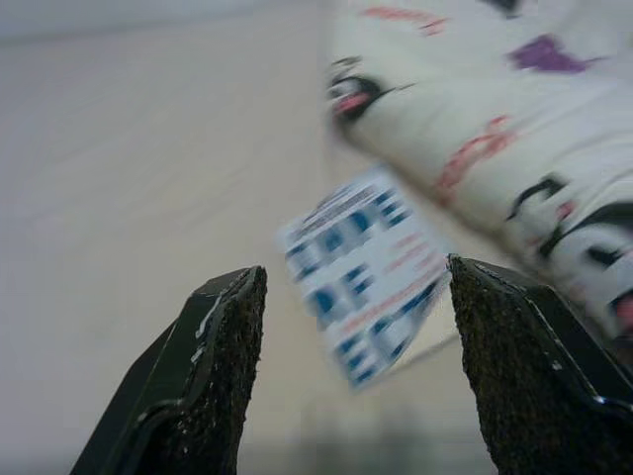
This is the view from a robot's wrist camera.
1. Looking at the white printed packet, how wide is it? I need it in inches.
5.4
